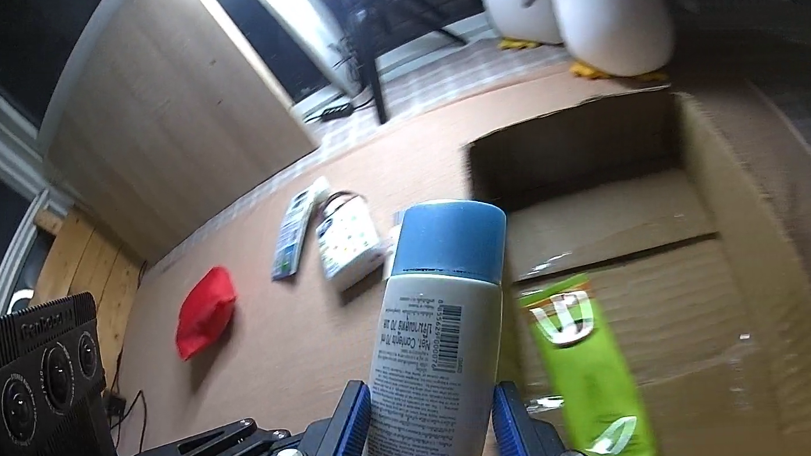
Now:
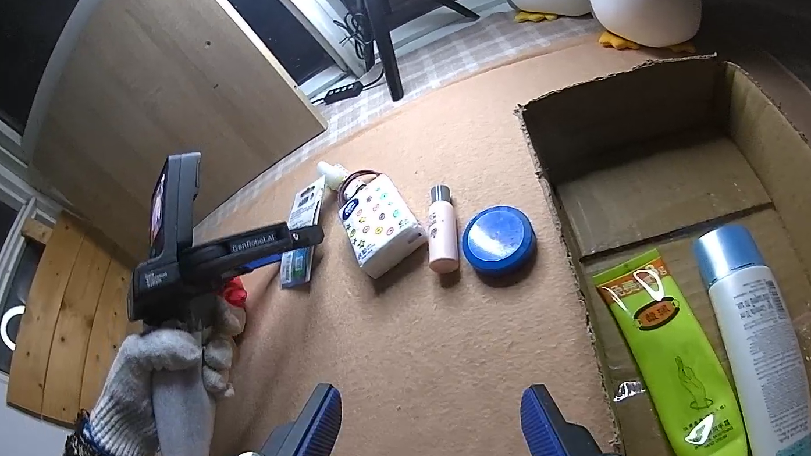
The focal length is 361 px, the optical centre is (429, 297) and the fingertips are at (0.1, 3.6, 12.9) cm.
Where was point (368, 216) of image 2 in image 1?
[339, 235]
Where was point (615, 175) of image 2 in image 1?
[561, 205]
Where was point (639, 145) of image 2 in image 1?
[588, 176]
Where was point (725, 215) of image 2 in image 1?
[663, 245]
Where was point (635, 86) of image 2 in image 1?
[583, 120]
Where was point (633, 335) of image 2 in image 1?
[548, 354]
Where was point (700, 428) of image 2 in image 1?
[604, 442]
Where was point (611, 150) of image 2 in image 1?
[560, 180]
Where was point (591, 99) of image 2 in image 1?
[540, 134]
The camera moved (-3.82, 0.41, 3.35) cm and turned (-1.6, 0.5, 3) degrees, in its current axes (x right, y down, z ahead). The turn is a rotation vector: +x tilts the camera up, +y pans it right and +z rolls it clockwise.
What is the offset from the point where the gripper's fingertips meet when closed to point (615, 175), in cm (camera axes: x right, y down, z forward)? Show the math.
Match in image 1: (561, 205)
Lens distortion: too large to triangulate
Depth by eye ≈ 21.7 cm
Right of the camera ≈ 13.0 cm
Down from the camera ≈ -8.5 cm
From the fingertips = (right, down, depth) - fingertips = (13.0, -8.5, 21.7) - (0.1, 3.6, 12.9) = (12.9, -12.1, 8.8) cm
Between the fingers? no
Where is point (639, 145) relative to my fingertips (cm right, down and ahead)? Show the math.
Match in image 1: (588, 176)
Lens distortion: too large to triangulate
Depth by eye ≈ 21.5 cm
Right of the camera ≈ 15.5 cm
Down from the camera ≈ -11.2 cm
From the fingertips = (right, down, depth) - fingertips = (15.5, -11.2, 21.5) - (0.1, 3.6, 12.9) = (15.4, -14.8, 8.6) cm
Between the fingers? no
